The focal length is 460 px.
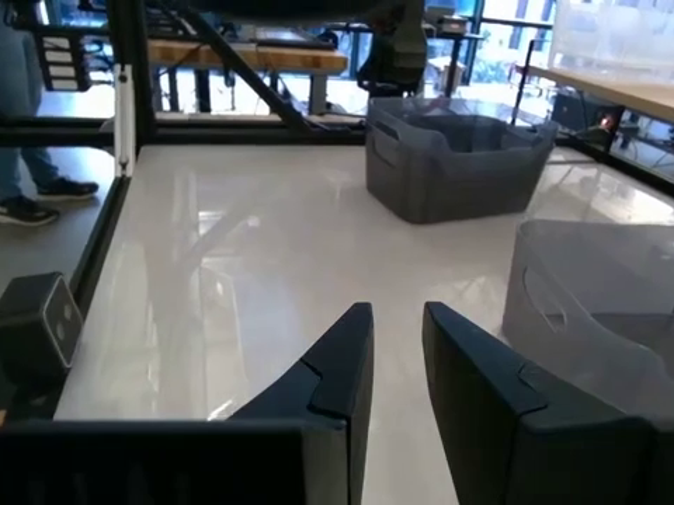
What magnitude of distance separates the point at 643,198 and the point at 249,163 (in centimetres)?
53.8

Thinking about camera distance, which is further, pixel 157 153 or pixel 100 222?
pixel 157 153

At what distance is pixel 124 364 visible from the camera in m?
0.293

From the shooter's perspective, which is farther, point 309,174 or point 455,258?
point 309,174

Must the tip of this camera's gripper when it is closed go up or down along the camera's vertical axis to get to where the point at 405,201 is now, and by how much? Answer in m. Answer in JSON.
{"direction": "up", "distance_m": 0.072}

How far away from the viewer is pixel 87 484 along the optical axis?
0.126 ft

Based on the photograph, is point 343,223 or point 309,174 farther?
point 309,174

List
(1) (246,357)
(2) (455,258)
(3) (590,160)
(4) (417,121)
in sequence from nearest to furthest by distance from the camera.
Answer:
(1) (246,357) → (2) (455,258) → (4) (417,121) → (3) (590,160)

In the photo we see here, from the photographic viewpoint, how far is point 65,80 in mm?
1376

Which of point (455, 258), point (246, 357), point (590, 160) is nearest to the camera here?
point (246, 357)

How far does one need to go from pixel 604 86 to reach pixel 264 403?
1.910 feet

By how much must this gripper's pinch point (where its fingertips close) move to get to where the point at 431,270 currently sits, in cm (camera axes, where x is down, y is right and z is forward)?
(-0.4, 6.5, 30.1)

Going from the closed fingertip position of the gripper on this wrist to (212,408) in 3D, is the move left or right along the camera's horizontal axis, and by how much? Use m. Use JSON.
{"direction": "left", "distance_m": 0.089}

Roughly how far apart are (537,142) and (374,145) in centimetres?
17.7

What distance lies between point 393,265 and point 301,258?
0.266ft

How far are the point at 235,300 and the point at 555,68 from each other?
502mm

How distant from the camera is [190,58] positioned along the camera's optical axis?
1340mm

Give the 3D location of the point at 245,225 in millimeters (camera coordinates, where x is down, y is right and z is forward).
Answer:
(-26, -87, 458)

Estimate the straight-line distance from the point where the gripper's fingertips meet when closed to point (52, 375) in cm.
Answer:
24.4

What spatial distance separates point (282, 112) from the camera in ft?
2.138

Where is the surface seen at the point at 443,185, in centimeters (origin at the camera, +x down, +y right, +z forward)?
(-6.7, 10.6, 46.1)

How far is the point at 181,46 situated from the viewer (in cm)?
136.4

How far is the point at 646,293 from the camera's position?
343 mm

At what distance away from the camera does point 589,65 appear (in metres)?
0.543

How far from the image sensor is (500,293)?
1.253 ft

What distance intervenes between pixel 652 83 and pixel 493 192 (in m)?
0.225

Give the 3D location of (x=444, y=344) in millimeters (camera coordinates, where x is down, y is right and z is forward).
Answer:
(18, 21, 90)
